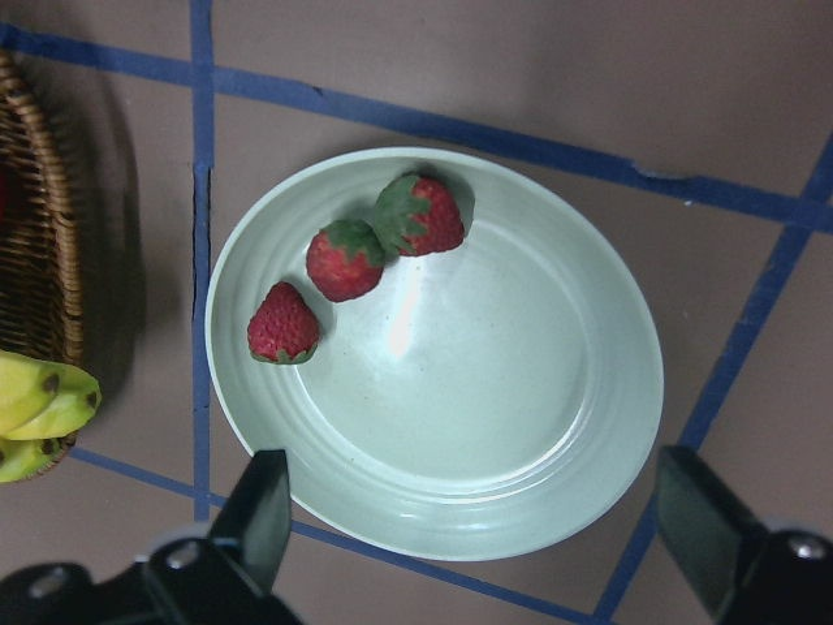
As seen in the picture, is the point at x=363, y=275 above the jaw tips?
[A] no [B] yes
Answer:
B
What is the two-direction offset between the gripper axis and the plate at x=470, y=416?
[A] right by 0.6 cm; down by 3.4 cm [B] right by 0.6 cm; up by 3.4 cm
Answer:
A
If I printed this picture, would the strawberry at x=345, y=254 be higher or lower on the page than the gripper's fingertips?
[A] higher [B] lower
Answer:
A
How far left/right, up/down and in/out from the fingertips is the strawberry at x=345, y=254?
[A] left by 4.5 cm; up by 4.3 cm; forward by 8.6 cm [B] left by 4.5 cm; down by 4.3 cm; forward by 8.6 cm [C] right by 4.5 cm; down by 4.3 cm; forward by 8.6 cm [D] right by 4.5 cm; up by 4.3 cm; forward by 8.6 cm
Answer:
A
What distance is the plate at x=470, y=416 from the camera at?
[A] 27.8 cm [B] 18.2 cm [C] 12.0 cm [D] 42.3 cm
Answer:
A
